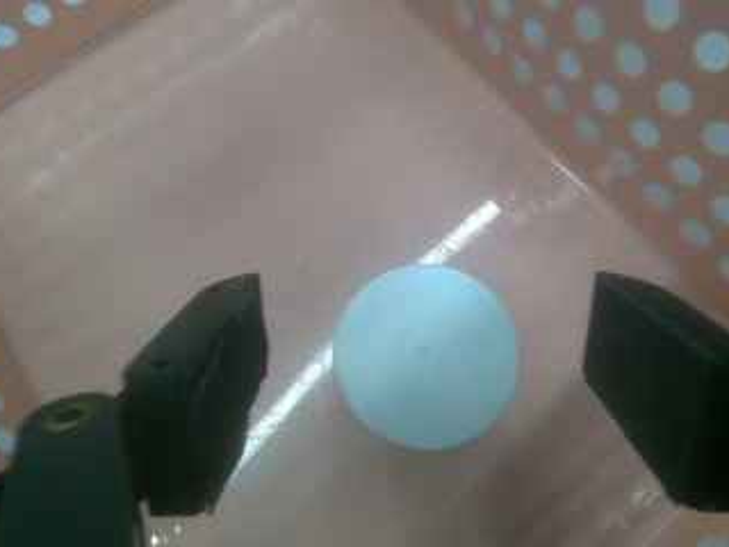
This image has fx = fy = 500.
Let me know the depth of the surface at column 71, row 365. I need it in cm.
17.3cm

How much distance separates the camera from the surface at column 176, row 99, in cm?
19.7cm

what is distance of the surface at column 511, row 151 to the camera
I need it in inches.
7.0in

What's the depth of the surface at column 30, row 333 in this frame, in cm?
17.8cm

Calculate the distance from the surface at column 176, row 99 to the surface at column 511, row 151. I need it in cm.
13.1cm

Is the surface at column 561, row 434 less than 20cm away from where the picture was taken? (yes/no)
Yes

